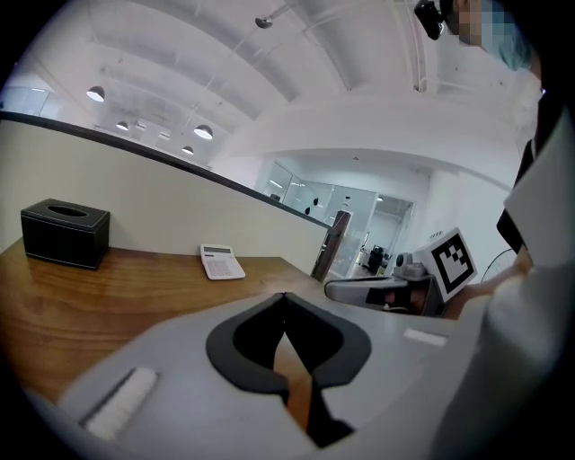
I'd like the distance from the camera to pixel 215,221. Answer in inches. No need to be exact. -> 17 inches
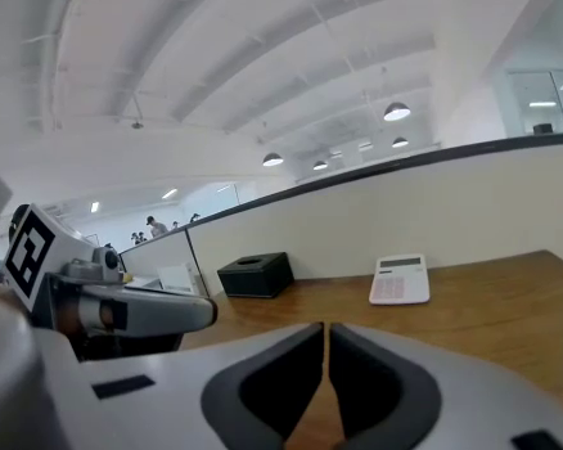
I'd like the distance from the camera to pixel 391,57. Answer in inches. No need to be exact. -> 92 inches
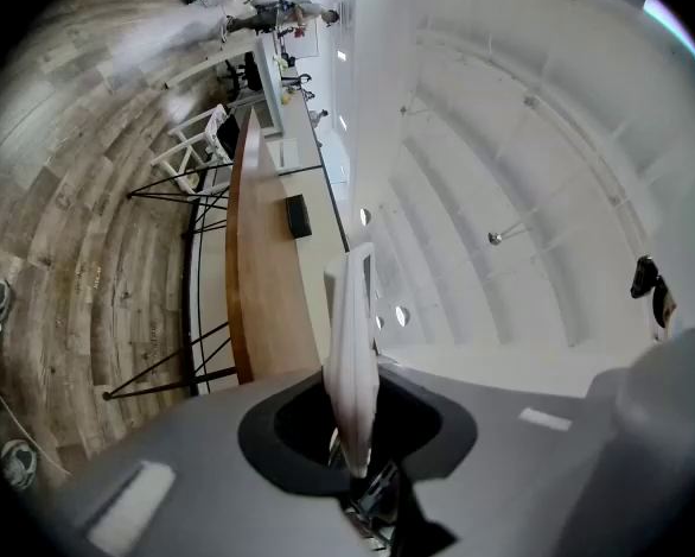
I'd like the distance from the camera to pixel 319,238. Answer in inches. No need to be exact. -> 38 inches
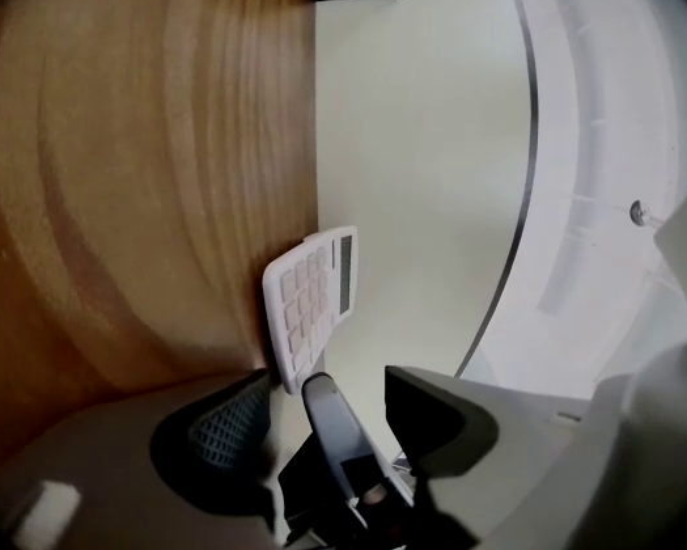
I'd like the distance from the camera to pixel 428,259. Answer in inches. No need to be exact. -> 9 inches
